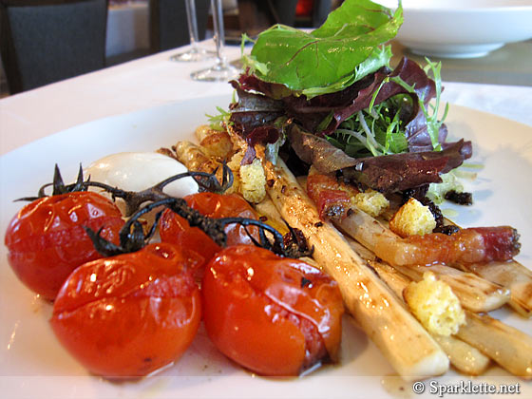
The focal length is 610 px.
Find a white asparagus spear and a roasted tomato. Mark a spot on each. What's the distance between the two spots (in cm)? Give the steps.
White asparagus spear: at (358, 285), depth ≈ 19.0 cm
Roasted tomato: at (130, 312), depth ≈ 16.0 cm
Difference in the image plane ≈ 6.4 cm
Depth difference = 19.0 - 16.0 = 3.0 cm
Total distance = sqrt(difference in the image plane^2 + depth difference^2) = sqrt(6.4^2 + 3.0^2) = 7.1 cm
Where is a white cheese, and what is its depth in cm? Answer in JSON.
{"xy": [141, 173], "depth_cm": 25.0}
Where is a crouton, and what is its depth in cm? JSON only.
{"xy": [435, 305], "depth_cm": 17.5}
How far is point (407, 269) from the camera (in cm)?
20.4
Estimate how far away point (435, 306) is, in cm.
17.5
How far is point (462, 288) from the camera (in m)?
0.186
